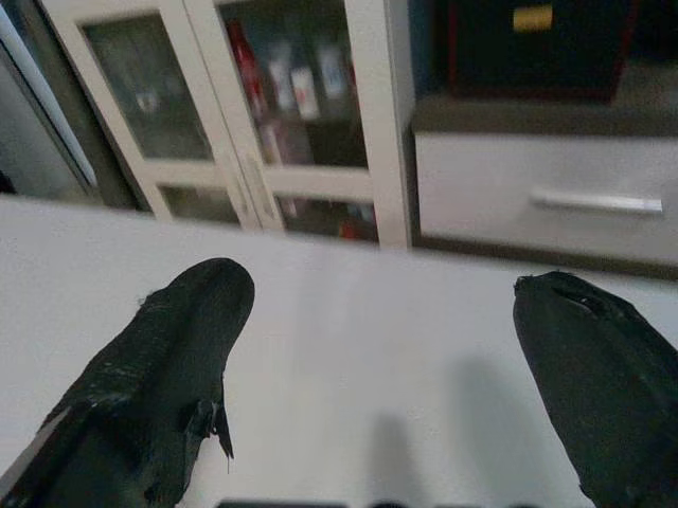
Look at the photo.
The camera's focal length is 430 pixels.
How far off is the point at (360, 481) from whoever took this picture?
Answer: 0.174 m
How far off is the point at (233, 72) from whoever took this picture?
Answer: 0.718 m
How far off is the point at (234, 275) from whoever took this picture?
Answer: 0.096 m
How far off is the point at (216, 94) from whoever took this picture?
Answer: 0.755 m
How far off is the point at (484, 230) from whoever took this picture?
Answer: 0.725 m
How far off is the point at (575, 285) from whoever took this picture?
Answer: 0.083 m
